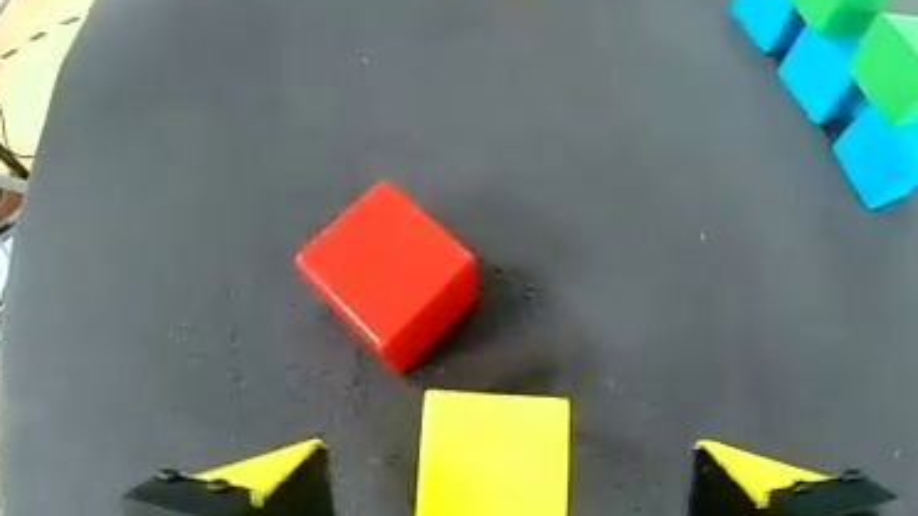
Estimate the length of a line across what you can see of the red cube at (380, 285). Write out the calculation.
True size ≈ 2.9 cm
Opposite edges: (345, 320), (440, 226)
Size in pixels = √((440 − 345)² + (320 − 226)²) = 134 px
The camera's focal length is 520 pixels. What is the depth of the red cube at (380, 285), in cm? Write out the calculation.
Depth = focal length × true size ÷ size in pixels = 520 × 2.9 ÷ 134 = 11.3 cm
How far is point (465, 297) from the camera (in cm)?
12.6
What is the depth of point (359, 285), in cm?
10.7
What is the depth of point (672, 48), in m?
0.19
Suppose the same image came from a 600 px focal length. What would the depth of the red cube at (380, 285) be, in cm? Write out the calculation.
Depth = focal length × true size ÷ size in pixels = 600 × 2.9 ÷ 134 = 13.0 cm
